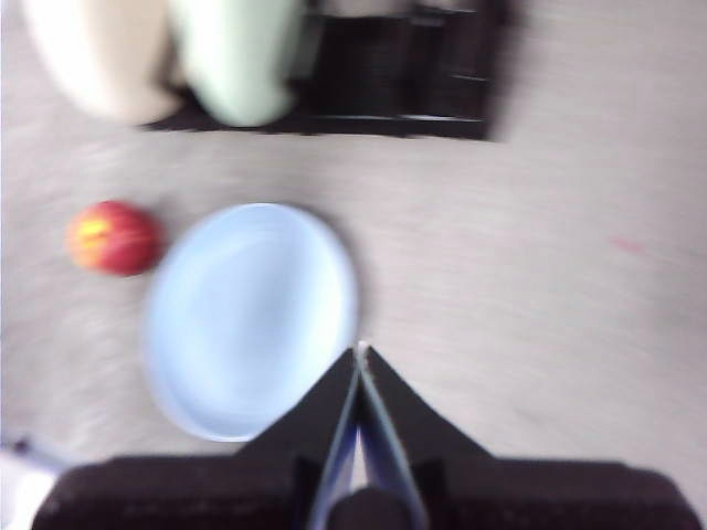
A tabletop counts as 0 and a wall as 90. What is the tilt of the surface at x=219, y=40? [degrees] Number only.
88
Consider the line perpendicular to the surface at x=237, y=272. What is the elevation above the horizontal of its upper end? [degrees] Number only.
83
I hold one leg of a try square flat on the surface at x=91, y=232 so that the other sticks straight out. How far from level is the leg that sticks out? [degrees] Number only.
80
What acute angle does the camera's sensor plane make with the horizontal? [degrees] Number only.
29
